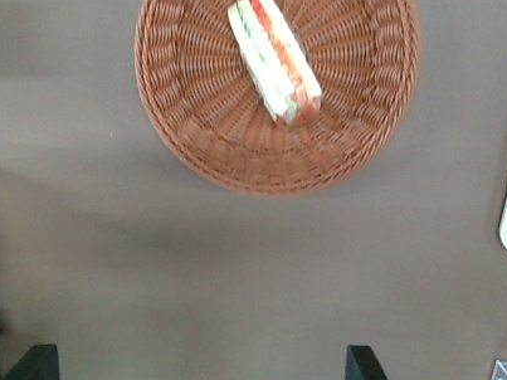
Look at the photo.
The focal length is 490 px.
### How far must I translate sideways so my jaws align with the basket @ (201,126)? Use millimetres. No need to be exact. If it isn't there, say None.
left 33

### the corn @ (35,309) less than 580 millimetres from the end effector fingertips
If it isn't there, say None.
None

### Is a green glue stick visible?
No.

